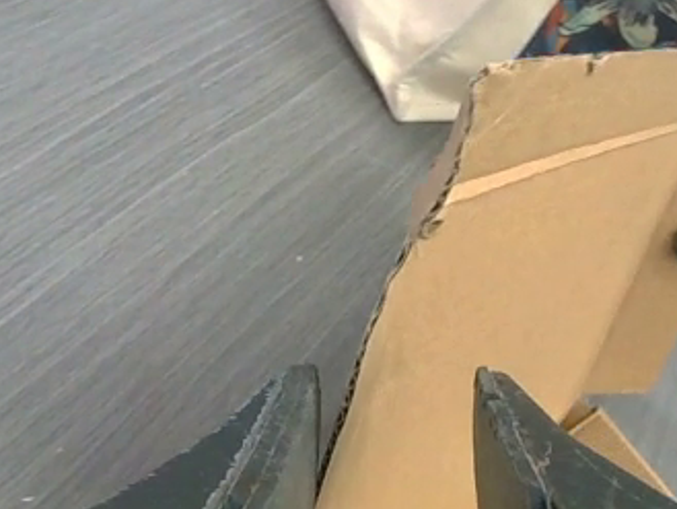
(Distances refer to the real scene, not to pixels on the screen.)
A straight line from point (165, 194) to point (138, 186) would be 0.5 inches long.
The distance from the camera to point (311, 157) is 16.4 inches.
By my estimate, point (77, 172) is 14.0 inches from the camera.
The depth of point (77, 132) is 14.4 inches.
